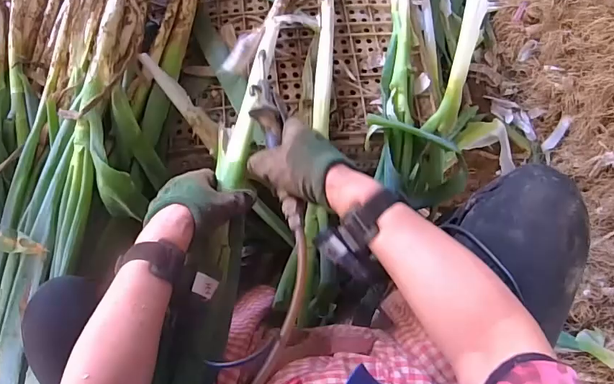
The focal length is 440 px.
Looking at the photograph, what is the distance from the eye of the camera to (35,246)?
0.51 metres

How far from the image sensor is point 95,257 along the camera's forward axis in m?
0.55

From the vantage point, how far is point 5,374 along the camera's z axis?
49.3 cm

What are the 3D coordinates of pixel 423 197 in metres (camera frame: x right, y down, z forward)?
(0.197, 0.006, 0.734)

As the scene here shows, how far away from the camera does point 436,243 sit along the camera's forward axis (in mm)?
380

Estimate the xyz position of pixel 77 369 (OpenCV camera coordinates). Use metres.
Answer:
(-0.171, 0.130, 0.281)

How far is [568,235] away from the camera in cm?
40.0

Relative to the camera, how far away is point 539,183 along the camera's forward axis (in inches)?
16.73

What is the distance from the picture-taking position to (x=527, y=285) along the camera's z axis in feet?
1.31

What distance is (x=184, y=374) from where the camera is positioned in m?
0.41

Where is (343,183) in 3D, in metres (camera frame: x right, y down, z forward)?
(0.035, -0.009, 0.430)

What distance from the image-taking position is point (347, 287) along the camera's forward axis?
732 mm
